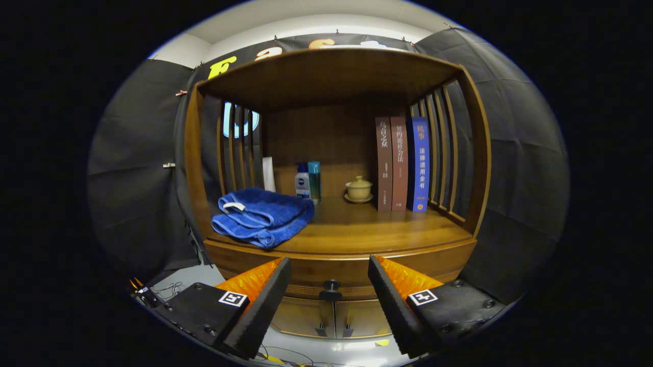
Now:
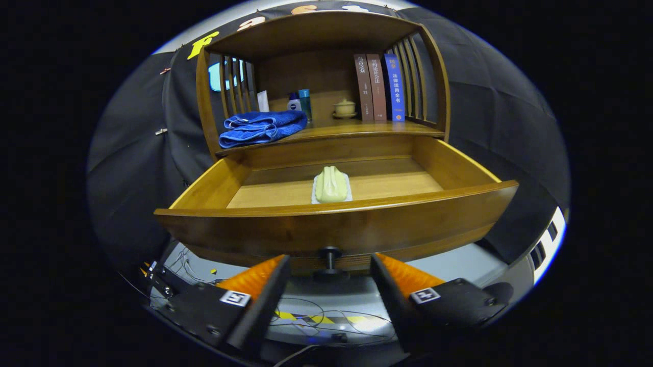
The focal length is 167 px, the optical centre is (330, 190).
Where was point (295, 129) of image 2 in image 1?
[297, 228]
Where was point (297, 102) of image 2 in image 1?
[305, 176]
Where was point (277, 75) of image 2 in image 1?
[287, 135]
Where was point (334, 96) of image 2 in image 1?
[348, 170]
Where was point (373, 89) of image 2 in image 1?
[395, 170]
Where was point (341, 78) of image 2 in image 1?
[358, 146]
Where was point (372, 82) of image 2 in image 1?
[394, 161]
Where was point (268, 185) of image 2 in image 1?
hidden
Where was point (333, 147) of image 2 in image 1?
hidden
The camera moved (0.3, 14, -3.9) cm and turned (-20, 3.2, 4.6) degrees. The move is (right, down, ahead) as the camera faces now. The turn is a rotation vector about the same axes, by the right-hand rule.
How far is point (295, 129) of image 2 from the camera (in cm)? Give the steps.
In image 1: (297, 228)
Lens distortion: too large to triangulate
Depth ~ 35.8 cm
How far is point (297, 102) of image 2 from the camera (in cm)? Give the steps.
In image 1: (305, 176)
Lens distortion: too large to triangulate
Depth ~ 49.3 cm
